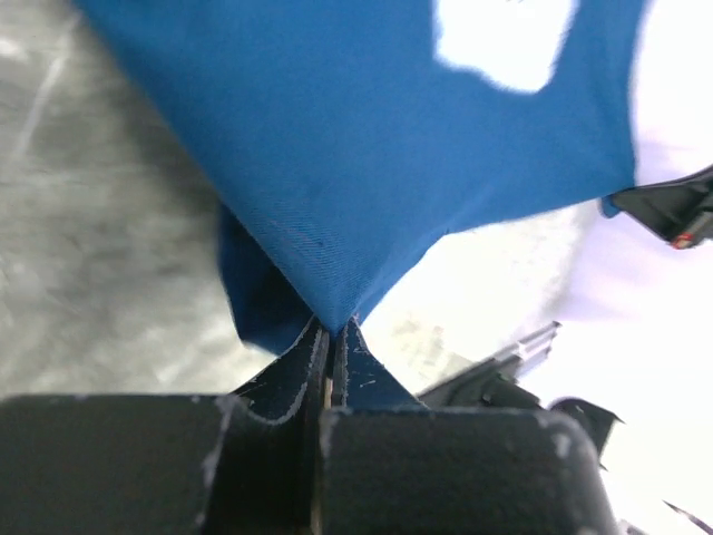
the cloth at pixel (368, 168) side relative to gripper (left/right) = Right
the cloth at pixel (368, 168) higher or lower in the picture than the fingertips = Higher
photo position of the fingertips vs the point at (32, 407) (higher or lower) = Higher
